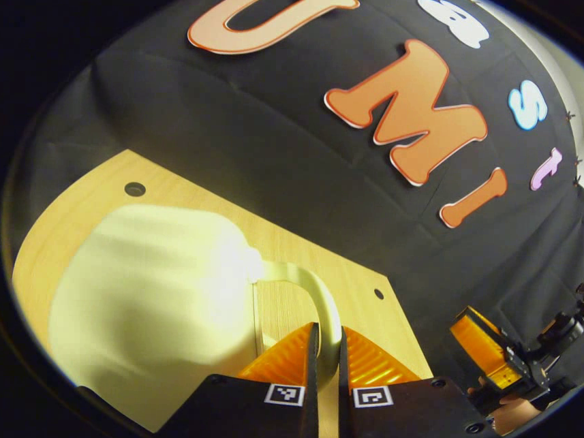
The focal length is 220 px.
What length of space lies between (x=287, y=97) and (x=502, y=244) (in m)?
0.828

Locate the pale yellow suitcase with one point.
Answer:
(146, 297)

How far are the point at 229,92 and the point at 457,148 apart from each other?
1.959 feet

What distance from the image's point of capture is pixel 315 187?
585mm

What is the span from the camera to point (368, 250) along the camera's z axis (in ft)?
2.455

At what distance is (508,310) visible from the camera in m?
0.474

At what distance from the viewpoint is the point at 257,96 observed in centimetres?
41.2

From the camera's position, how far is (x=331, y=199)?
1.981 ft

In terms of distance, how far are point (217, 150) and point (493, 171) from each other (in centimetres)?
80.8

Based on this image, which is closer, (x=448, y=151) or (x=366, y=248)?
(x=448, y=151)

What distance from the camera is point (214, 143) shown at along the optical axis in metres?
0.499

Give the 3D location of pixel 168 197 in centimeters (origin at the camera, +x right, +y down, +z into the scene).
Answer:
(-35.6, -7.5, 55.4)

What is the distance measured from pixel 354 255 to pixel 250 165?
1.682ft

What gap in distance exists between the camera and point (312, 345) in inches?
4.13

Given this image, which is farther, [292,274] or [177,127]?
[177,127]

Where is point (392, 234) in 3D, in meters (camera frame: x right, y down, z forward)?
(0.340, 0.058, 0.685)

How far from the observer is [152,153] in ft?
1.689
